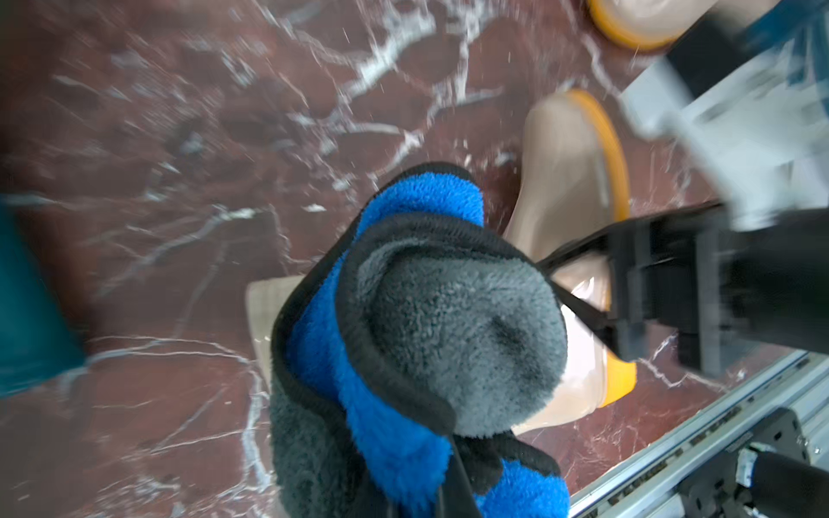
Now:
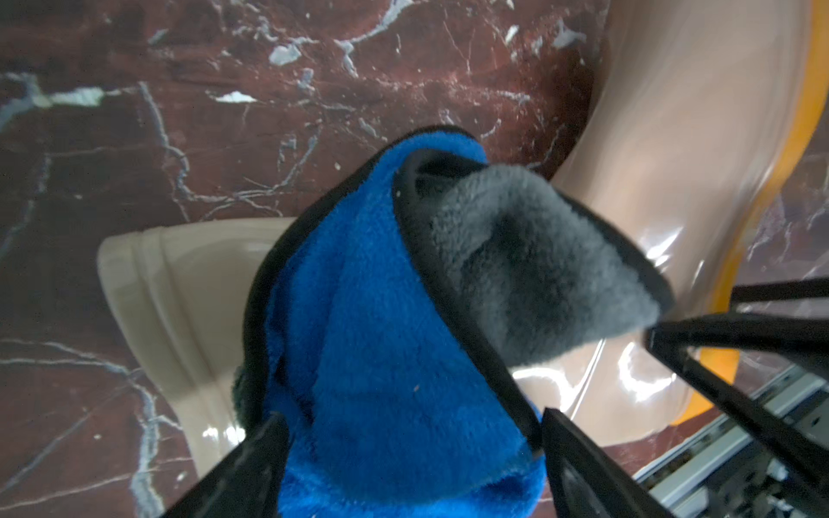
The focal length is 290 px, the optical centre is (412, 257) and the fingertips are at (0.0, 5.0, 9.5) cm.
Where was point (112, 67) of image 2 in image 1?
[258, 198]
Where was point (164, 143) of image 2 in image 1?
[278, 233]
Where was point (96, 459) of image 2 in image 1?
[226, 417]
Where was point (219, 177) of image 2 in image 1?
[305, 250]
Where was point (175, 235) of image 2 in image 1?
[283, 284]
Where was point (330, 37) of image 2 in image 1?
[364, 172]
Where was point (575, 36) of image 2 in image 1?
[508, 158]
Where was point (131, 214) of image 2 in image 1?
[260, 271]
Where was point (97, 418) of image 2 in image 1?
[230, 390]
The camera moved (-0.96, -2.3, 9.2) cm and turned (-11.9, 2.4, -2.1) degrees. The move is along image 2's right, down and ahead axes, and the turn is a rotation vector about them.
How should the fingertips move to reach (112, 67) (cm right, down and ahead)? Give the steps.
Same point in image 1: (258, 198)
Lens distortion: small
Corrected for the turn = (258, 198) rotated by (11.9, -2.4, 2.1) degrees = (234, 123)
Shift in x = 234 - 112 = 122 px
Pixels from centre = 234 - 412 = -178 px
Depth = (focal length * move right - pixels from centre * move ahead) / shift = (290 * (-0.96) - (-178) * 9.2) / 122 = (-278.4 - (-1637.6)) / 122 = 1359.2 / 122 = 11.1 cm
Right of the camera ~ -11.5 cm
Down from the camera ~ -6.9 cm
Offset = (right, down, depth) - fingertips = (-11.5, -6.9, 11.1) - (0.0, 5.0, 9.5) = (-11.5, -11.9, 1.6) cm
Would the fingertips close on that exact spot? no
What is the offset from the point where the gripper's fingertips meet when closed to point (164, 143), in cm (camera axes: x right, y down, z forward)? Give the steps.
Same point in image 1: (278, 233)
Lens distortion: small
Corrected for the turn = (278, 233) rotated by (11.9, -2.4, 2.1) degrees = (259, 164)
Shift in x = 259 - 164 = 95 px
Pixels from centre = 259 - 412 = -153 px
Depth = (focal length * move right - pixels from centre * move ahead) / shift = (290 * (-0.96) - (-153) * 9.2) / 95 = (-278.4 - (-1407.6)) / 95 = 1129.2 / 95 = 11.9 cm
Right of the camera ~ -10.2 cm
Down from the camera ~ -4.4 cm
Offset = (right, down, depth) - fingertips = (-10.2, -4.4, 11.9) - (0.0, 5.0, 9.5) = (-10.2, -9.4, 2.4) cm
Would the fingertips close on that exact spot? no
